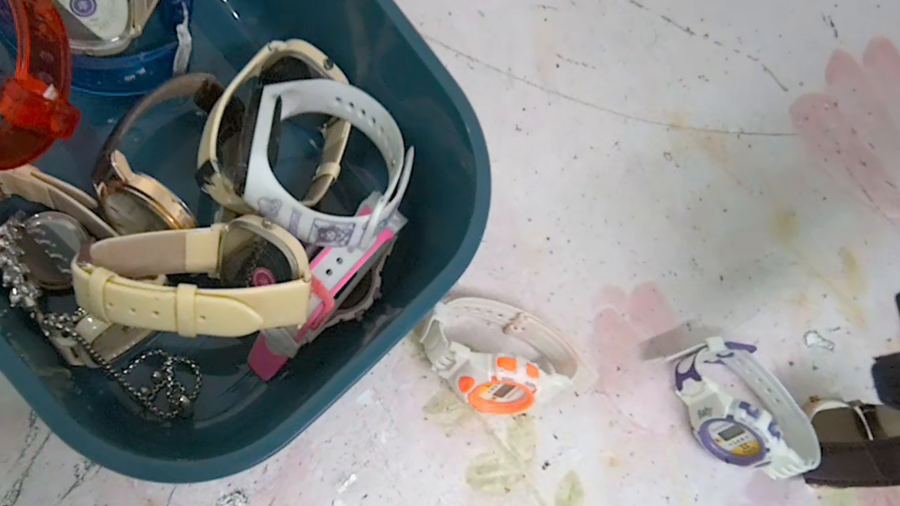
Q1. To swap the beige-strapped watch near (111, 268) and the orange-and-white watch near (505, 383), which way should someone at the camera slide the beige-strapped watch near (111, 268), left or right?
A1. Right.

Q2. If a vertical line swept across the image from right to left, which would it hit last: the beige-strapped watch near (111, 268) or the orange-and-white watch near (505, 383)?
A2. The beige-strapped watch.

